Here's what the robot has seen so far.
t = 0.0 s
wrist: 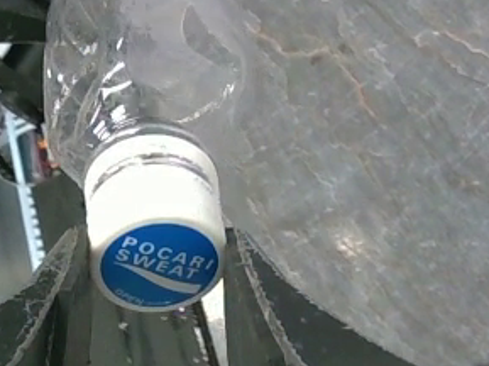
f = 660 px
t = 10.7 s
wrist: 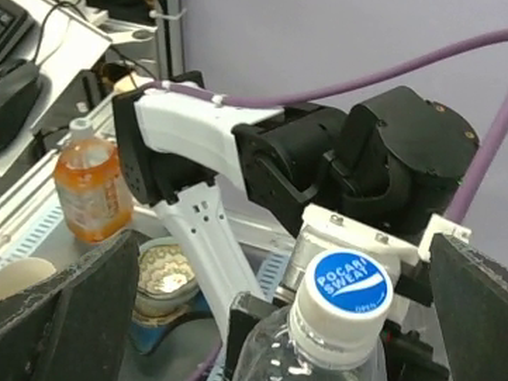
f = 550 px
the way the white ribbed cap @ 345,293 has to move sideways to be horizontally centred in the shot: left.
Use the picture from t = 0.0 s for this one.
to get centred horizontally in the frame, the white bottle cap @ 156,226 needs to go right.
